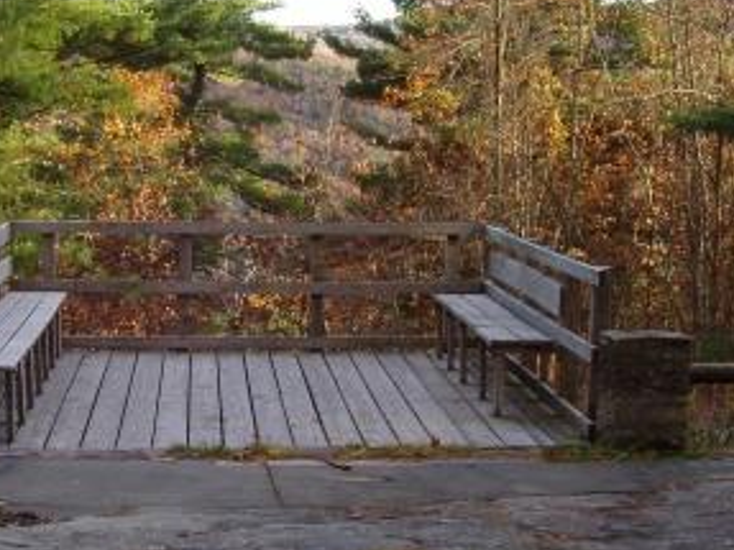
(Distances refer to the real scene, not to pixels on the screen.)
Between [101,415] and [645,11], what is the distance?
16207mm

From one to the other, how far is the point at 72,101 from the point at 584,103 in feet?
28.3

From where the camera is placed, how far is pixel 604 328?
788 centimetres

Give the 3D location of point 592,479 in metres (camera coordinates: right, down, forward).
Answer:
(1.09, 0.99, 7.20)

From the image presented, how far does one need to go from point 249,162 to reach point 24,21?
11748 millimetres

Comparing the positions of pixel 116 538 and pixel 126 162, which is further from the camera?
pixel 126 162

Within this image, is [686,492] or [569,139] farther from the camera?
[569,139]

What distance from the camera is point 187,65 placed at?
28455 mm

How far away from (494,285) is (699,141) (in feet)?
39.0

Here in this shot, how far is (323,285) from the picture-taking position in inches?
429

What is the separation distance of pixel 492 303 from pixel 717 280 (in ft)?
39.6

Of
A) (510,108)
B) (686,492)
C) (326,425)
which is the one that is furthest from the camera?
(510,108)

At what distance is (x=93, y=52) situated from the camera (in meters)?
25.5

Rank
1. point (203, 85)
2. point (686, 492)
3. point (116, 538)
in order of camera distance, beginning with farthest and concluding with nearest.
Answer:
point (203, 85) → point (686, 492) → point (116, 538)

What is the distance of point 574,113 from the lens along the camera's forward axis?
24.3 meters

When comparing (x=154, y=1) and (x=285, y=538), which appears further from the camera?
(x=154, y=1)

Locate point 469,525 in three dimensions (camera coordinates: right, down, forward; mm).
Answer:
(424, 1053, 6162)

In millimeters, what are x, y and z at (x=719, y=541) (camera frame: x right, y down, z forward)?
(1398, 1058, 5957)

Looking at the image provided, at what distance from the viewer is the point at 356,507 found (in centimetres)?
653

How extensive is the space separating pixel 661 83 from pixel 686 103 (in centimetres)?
260

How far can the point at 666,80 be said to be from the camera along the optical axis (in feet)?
79.1

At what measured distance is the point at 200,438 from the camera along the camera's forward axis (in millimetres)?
8092

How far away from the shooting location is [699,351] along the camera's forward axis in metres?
16.9
